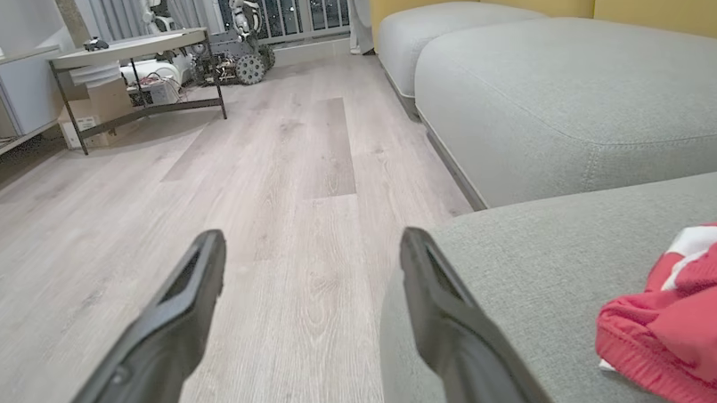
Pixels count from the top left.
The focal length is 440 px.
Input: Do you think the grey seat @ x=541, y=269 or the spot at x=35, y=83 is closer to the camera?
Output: the grey seat @ x=541, y=269
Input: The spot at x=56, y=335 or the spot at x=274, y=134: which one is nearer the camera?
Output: the spot at x=56, y=335
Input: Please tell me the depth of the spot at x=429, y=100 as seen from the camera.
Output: about 1.41 m
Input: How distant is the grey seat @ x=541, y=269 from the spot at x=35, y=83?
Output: about 2.29 m
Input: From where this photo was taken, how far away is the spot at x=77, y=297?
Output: about 1.00 m
